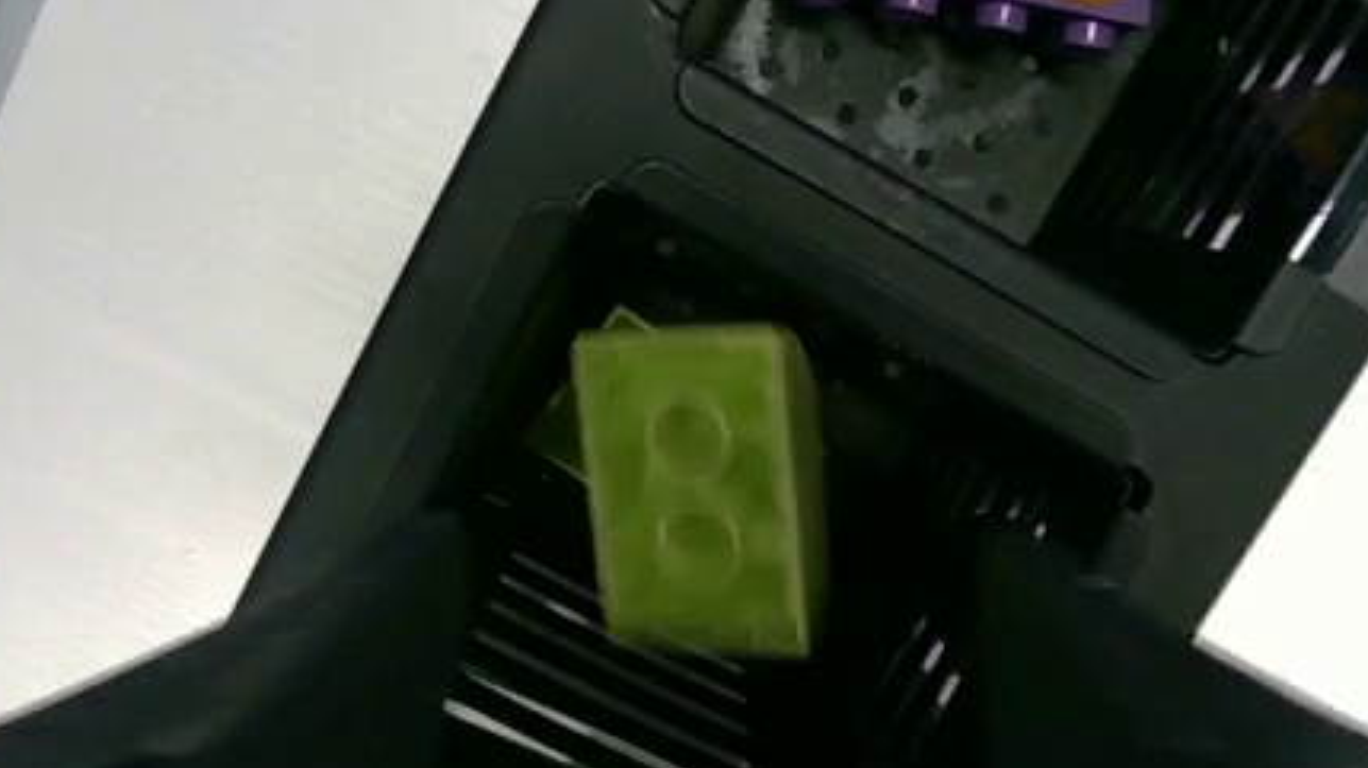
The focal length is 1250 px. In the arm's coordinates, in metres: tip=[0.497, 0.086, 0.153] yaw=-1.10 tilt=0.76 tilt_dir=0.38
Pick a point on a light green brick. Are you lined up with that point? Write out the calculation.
Light green brick: at (696, 412)
Where the gripper would land if it went straight down: (712, 540)
Error right in the picture ≈ -0.002 m
Error up in the picture ≈ 0.016 m
Picture right, in the arm's axes = (cos(yaw), sin(yaw)) = (cos(-1.10), sin(-1.10)) = (0.454, -0.891)
Picture up, in the arm's axes = (-sin(yaw), cos(yaw)) = (0.891, 0.454)
Move = error right × picture right + error up × picture up = -0.002 × (0.454, -0.891) + 0.016 × (0.891, 0.454) = (0.013, 0.009) m
New position = tip + move = (0.497, 0.086) + (0.013, 0.009) = (0.510, 0.095) m
Distance to move = √(0.013² + 0.009²) = 0.016 m
Lined up (within 0.02 m)? 0.016 < 0.02, so yes
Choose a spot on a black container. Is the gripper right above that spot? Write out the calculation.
Black container: at (1085, 291)
Where the gripper would land if it went straight down: (712, 540)
Error right in the picture ≈ 0.044 m
Error up in the picture ≈ 0.029 m
Picture right, in the arm's axes = (cos(yaw), sin(yaw)) = (cos(-1.10), sin(-1.10)) = (0.454, -0.891)
Picture up, in the arm's axes = (-sin(yaw), cos(yaw)) = (0.891, 0.454)
Move = error right × picture right + error up × picture up = 0.044 × (0.454, -0.891) + 0.029 × (0.891, 0.454) = (0.046, -0.026) m
New position = tip + move = (0.497, 0.086) + (0.046, -0.026) = (0.543, 0.060) m
Distance to move = √(0.046² + (-0.026)²) = 0.053 m
Lined up (within 0.02 m)? 0.053 ≥ 0.02, so no
